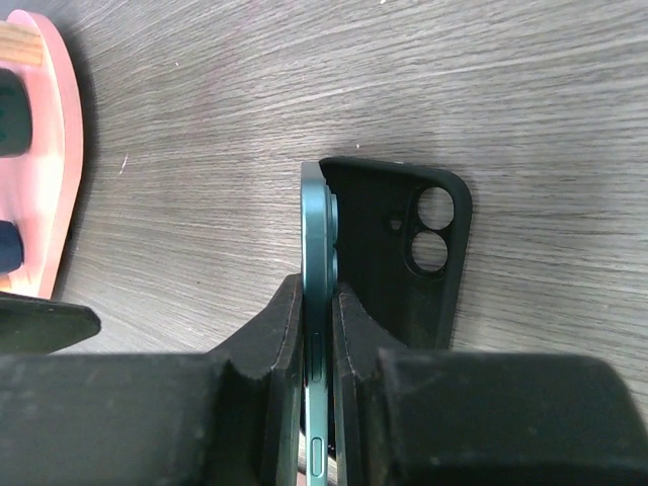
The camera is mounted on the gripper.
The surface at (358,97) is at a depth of 6.7 inches.
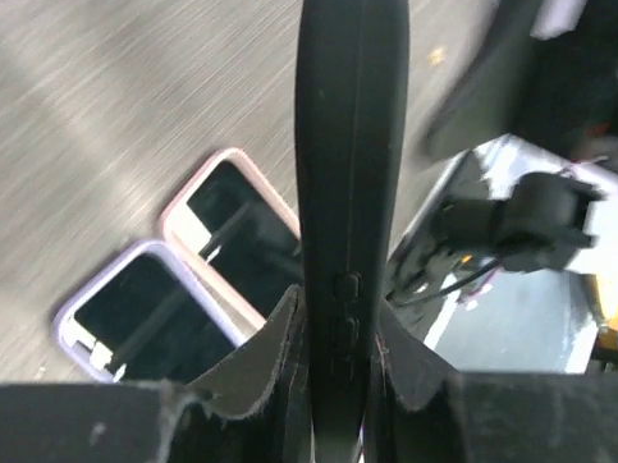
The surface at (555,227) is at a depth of 16.5 inches.
